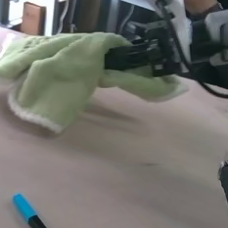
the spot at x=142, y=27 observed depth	17 inches.
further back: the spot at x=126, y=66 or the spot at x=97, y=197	The spot at x=126, y=66.
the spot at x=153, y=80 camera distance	18 inches.
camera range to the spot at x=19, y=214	13 inches.
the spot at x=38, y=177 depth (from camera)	15 inches.
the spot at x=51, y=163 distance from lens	16 inches.
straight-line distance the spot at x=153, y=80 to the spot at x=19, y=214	9 inches.
